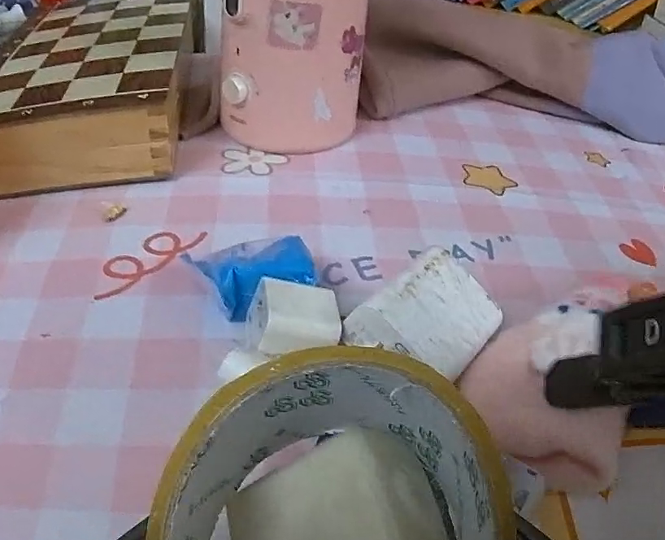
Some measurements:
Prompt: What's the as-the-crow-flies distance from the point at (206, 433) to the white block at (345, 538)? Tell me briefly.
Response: Close to 4.8 cm.

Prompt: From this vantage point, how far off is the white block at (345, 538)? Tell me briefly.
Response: Roughly 14.4 cm from the viewpoint.

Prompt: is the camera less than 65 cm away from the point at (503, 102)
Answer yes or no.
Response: yes

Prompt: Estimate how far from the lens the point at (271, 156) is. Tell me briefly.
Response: Approximately 36.4 cm.

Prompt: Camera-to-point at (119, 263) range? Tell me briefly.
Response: About 28.0 cm.

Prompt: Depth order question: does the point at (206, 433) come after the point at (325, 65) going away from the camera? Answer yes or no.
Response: no

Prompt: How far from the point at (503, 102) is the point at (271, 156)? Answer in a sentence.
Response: I'd say 21.1 cm.

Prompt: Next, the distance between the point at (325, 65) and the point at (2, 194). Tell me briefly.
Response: About 19.9 cm.

